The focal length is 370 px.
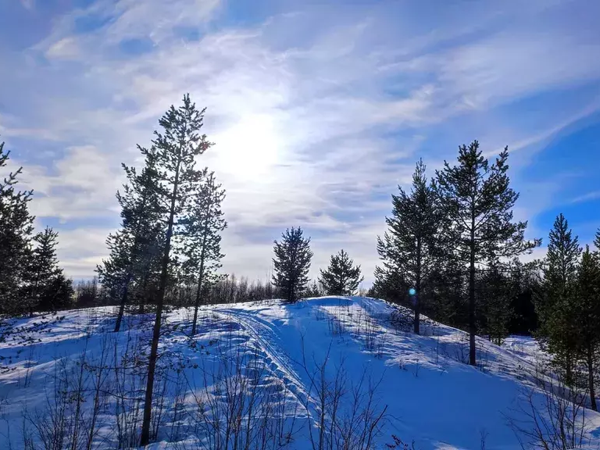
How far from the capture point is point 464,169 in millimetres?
17935

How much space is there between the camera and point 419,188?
919 inches

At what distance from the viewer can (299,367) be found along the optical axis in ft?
50.0

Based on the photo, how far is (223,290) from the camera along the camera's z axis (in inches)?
2786

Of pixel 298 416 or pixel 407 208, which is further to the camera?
pixel 407 208

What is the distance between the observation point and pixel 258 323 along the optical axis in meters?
22.2

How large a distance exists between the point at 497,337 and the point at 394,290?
51.7ft

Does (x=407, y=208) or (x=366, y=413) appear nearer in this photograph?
(x=366, y=413)

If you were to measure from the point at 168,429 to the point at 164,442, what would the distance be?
1360 mm

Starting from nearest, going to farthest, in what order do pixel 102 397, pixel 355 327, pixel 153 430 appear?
1. pixel 153 430
2. pixel 102 397
3. pixel 355 327

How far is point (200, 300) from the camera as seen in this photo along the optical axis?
23.3m

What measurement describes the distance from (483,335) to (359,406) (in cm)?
3739

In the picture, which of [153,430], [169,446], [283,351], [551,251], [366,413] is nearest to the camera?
[366,413]

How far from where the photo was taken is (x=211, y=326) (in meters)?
21.3

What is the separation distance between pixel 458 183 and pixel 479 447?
11850mm

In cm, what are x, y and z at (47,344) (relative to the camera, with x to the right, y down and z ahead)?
(-1539, 737, 2417)

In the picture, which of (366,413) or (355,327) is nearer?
(366,413)

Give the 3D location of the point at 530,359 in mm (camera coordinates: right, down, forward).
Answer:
(15777, 9225, 24080)

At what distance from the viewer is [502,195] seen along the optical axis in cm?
1713

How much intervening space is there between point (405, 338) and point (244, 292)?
2278 inches

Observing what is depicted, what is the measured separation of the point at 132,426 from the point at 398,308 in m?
17.2

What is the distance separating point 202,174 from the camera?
12.9 meters

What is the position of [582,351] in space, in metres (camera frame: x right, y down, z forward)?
(12.51, 5.59, 15.38)
